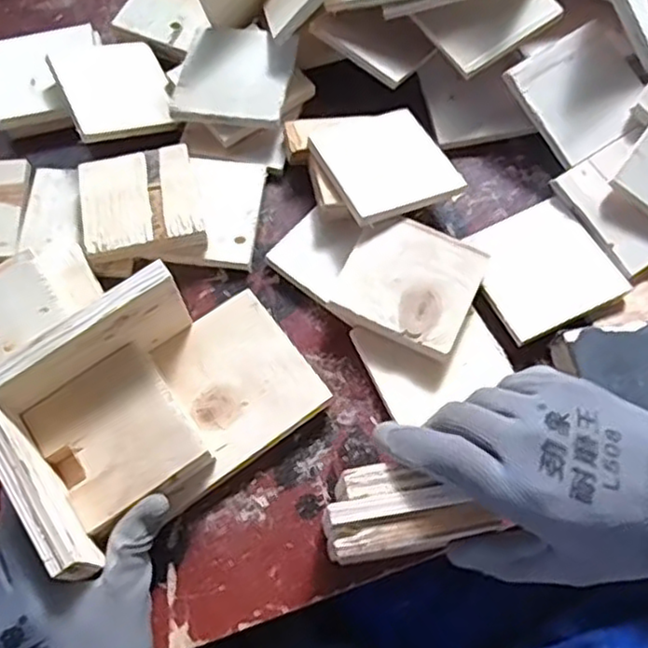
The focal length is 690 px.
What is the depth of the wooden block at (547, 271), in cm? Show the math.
Opposite edges: (487, 298), (598, 245)
True span ≈ 9.1 cm
Apparent span = sqrt((598 - 487)^2 + (298 - 245)^2) = 123 px
Distance from the camera = focal length * true span / apparent span = 690 * 9.1 / 123 = 51.0 cm
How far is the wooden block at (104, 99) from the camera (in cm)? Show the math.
Opposite edges: (64, 97), (166, 77)
True span ≈ 8.6 cm
Apparent span = sqrt((166 - 64)^2 + (97 - 77)^2) = 104 px
Distance from the camera = focal length * true span / apparent span = 690 * 8.6 / 104 = 57.1 cm
